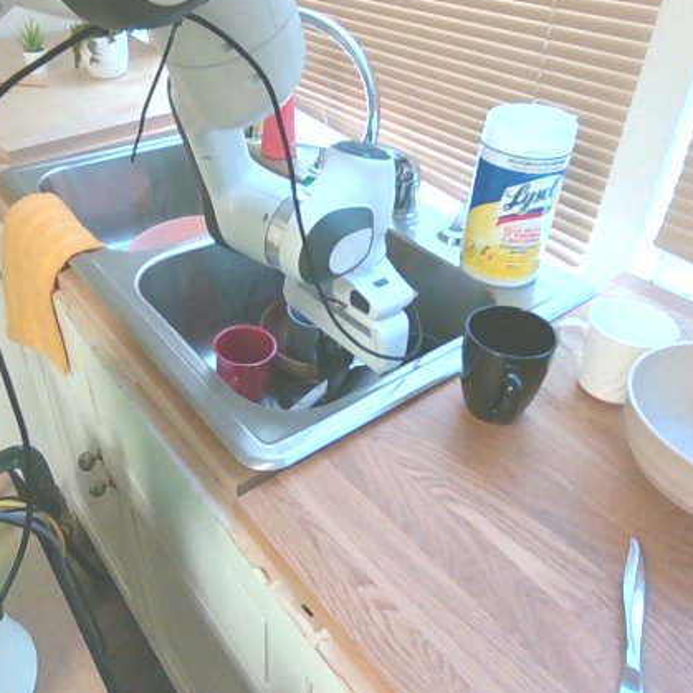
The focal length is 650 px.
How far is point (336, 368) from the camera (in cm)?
86.4
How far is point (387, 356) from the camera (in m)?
0.766
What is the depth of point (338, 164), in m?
0.677
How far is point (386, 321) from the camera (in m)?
0.750
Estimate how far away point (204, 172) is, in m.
0.658
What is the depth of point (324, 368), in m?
0.887
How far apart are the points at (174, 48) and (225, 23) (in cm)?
4.6
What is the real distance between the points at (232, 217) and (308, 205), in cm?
8.8
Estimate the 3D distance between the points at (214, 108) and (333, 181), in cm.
20.2
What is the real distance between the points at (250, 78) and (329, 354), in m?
0.469
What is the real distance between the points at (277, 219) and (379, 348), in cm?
20.5
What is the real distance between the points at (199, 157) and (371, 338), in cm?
29.3
